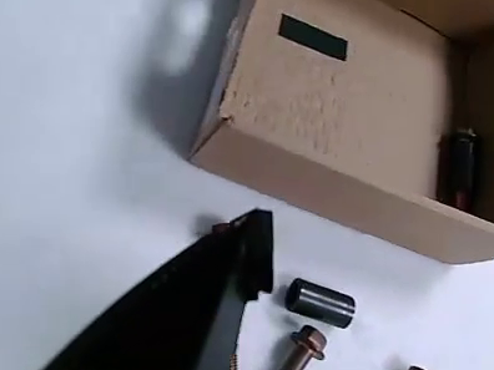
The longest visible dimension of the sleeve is 0.04 m.
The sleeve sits 0.29 m from the camera.
